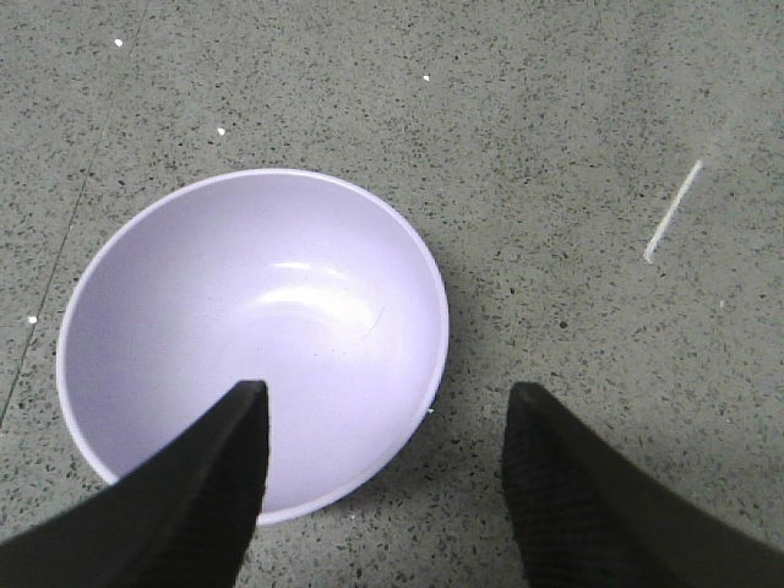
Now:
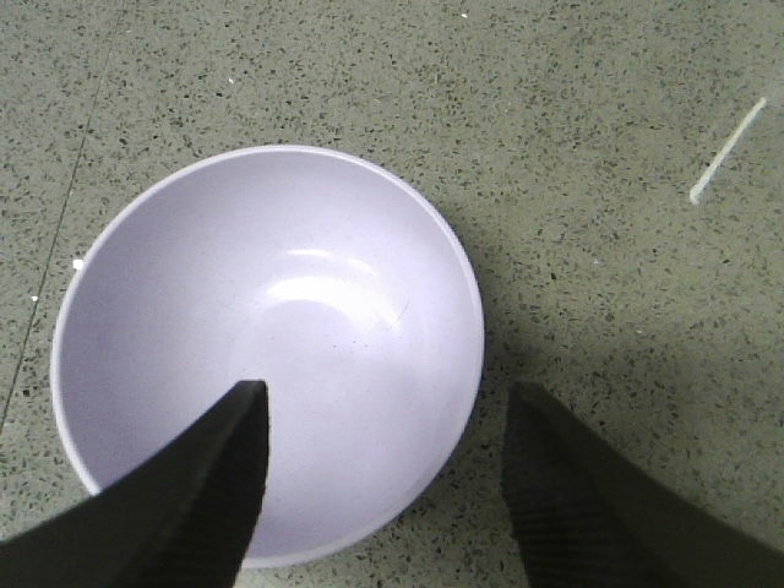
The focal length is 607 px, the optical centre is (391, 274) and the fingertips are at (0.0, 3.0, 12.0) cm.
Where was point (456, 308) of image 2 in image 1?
[426, 316]
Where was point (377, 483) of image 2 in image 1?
[352, 469]
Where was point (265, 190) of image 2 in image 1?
[254, 210]
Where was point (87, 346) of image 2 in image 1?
[89, 354]
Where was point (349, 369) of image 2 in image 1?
[329, 372]
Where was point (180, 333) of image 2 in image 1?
[174, 341]
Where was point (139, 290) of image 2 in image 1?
[136, 299]
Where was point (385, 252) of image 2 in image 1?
[362, 265]
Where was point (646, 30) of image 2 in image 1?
[582, 88]
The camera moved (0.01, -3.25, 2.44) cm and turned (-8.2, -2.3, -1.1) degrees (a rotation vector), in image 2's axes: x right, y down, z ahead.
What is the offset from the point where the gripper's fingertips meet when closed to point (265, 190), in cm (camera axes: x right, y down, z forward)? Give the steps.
Same point in image 1: (254, 210)
Lens distortion: small
With the camera's turn undone = (254, 210) rotated by (8.2, 2.3, 1.1) degrees = (278, 119)
Disparity in y = 119 - 190 = -71 px
Pixels from centre = 119 - 274 = -155 px
Depth = (focal length * move down - pixels from centre * move ahead) / disparity = (607 * (-3.25) - (-155) * 2.44) / (-71) = (-1972.75 - (-378.2)) / (-71) = -1594.55 / (-71) = 22.5 cm
Right of the camera = (x - centre x) * depth / focal length = (265 - 391) * 22.5 / 607 = -4.7 cm
Down from the camera = (y - centre y) * depth / focal length = (190 - 274) * 22.5 / 607 = -3.1 cm
From the fingertips = (right, down, depth) - fingertips = (-4.7, -3.1, 22.5) - (0.0, 3.0, 12.0) = (-4.7, -6.1, 10.5) cm
Would closing now pinch that exact spot? no
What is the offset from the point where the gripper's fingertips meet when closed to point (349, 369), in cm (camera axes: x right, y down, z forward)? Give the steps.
Same point in image 1: (329, 372)
Lens distortion: small
With the camera's turn undone = (329, 372) rotated by (8.2, 2.3, 1.1) degrees = (353, 283)
Disparity in y = 283 - 369 = -86 px
Pixels from centre = 283 - 274 = 9 px
Depth = (focal length * move down - pixels from centre * move ahead) / disparity = (607 * (-3.25) - 9 * 2.44) / (-86) = (-1972.75 - 21.96) / (-86) = -1994.71 / (-86) = 23.2 cm
Right of the camera = (x - centre x) * depth / focal length = (349 - 391) * 23.2 / 607 = -1.6 cm
Down from the camera = (y - centre y) * depth / focal length = (369 - 274) * 23.2 / 607 = 3.6 cm
From the fingertips = (right, down, depth) - fingertips = (-1.6, 3.6, 23.2) - (0.0, 3.0, 12.0) = (-1.6, 0.6, 11.2) cm
Would closing now pinch that exact spot? no
